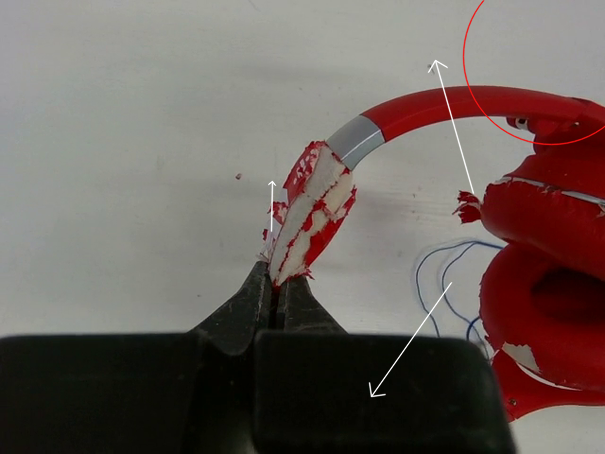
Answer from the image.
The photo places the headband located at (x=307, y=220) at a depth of 11.4 cm.
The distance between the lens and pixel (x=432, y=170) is 35.0 cm.
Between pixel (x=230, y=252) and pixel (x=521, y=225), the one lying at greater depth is pixel (x=230, y=252).
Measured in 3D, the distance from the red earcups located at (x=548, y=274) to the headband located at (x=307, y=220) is 12.5 cm.
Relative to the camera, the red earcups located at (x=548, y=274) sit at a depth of 16.6 cm.
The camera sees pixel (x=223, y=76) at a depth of 34.7 cm.
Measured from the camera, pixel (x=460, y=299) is 35.1 cm away.
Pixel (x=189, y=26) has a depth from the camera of 34.6 cm.
